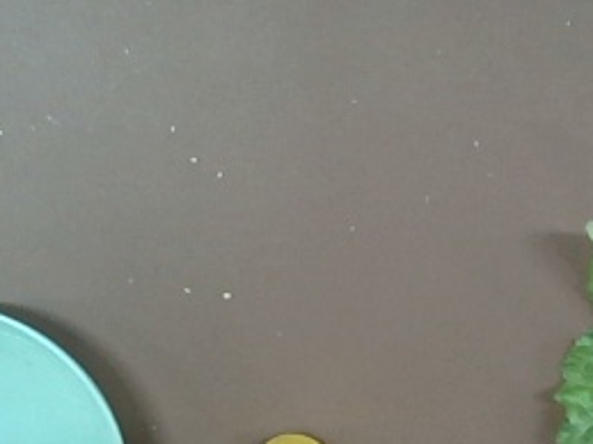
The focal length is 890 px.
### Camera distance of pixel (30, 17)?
Its depth is about 522 millimeters.

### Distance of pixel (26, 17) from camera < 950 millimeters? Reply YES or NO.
YES

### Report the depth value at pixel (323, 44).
It's roughly 491 millimeters from the lens.

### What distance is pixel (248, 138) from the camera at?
Somewhere near 505 millimeters.

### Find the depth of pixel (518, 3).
It's roughly 468 millimeters from the lens.

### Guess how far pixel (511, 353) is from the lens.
I'd say 489 millimeters.

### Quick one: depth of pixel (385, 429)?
Pixel (385, 429) sits about 509 millimeters away.

